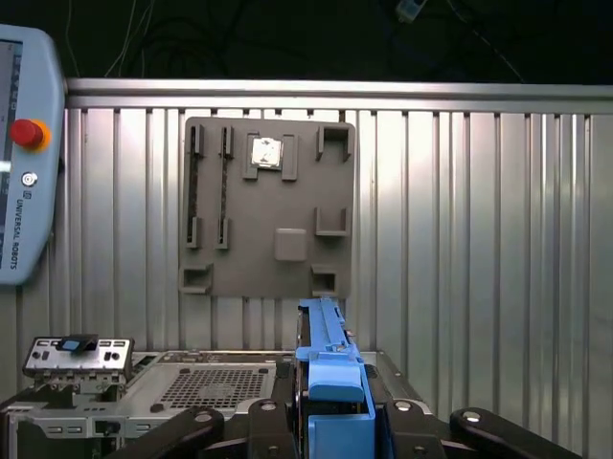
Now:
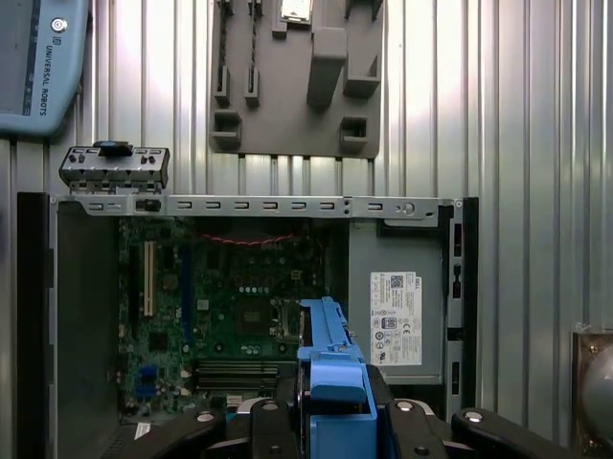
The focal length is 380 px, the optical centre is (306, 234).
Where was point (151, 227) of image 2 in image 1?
hidden
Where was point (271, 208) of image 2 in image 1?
hidden
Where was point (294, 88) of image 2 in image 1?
[265, 231]
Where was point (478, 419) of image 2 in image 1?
on the gripper
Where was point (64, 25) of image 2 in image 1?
[35, 179]
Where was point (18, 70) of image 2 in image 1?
out of view
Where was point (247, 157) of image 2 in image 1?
[219, 300]
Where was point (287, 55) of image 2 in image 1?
[258, 198]
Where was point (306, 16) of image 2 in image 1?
[277, 162]
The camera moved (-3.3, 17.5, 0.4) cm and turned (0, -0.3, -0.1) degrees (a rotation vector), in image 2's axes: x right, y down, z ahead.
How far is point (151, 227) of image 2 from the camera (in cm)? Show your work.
In image 1: hidden, so can't triangulate
Estimated depth ≈ 44.6 cm
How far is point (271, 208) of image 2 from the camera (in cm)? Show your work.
In image 1: hidden, so can't triangulate
Estimated depth ≈ 29.3 cm
